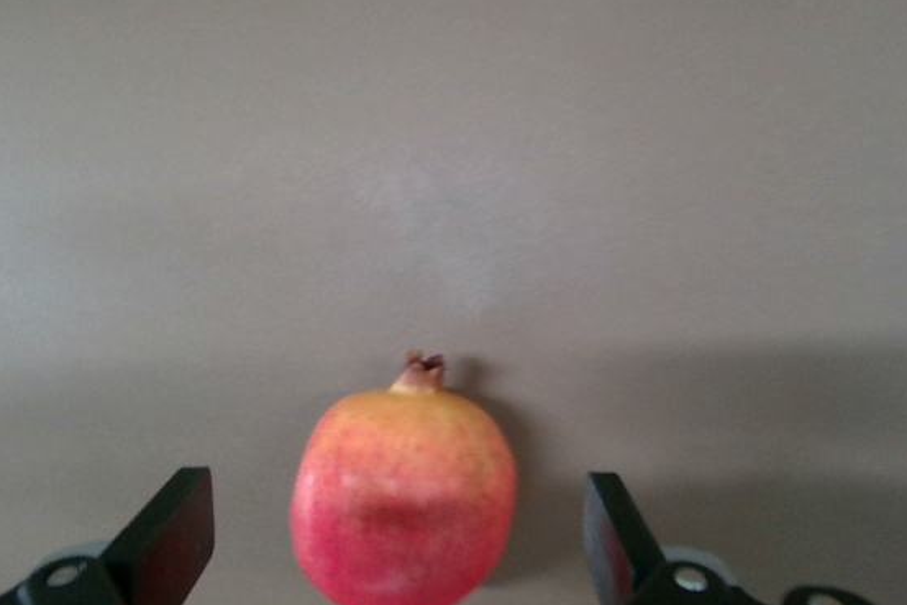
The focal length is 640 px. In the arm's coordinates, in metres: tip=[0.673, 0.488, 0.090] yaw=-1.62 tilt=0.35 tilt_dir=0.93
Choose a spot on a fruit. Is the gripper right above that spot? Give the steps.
Fruit: at (404, 504)
Where the gripper would land: (439, 458)
Error right in the image ≈ -0.009 m
Error up in the image ≈ -0.012 m
Image right, in the arm's axes = (cos(yaw), sin(yaw)) = (cos(-1.62), sin(-1.62)) = (-0.049, -0.999)
Image up, in the arm's axes = (-sin(yaw), cos(yaw)) = (0.999, -0.049)
Move = error right × image right + error up × image up = -0.009 × (-0.049, -0.999) + (-0.012) × (0.999, -0.049) = (-0.012, 0.010) m
New position = tip + move = (0.673, 0.488) + (-0.012, 0.010) = (0.661, 0.498) m
Distance to move = √((-0.012)² + 0.010²) = 0.016 m
Lined up (within 0.02 m)? 0.016 < 0.02, so yes
